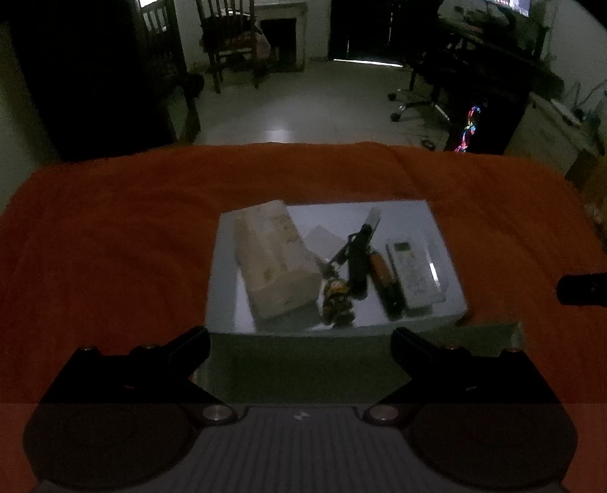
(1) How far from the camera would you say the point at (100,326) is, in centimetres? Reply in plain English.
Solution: It's 36.4 centimetres away.
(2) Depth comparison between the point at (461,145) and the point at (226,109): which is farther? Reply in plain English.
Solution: The point at (226,109) is the more distant one.
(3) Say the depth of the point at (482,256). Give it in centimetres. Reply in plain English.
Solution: Close to 43.6 centimetres.
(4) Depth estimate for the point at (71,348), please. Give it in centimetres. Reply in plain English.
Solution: Maybe 33.6 centimetres.
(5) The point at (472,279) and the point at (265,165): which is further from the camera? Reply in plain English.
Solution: The point at (265,165) is further away.
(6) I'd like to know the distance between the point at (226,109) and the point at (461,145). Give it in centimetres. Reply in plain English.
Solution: ~144.8 centimetres
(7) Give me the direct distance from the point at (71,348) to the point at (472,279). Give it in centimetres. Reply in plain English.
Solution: Close to 66.8 centimetres.
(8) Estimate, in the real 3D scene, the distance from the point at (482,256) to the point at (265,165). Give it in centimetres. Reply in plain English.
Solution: Straight line: 47.5 centimetres.
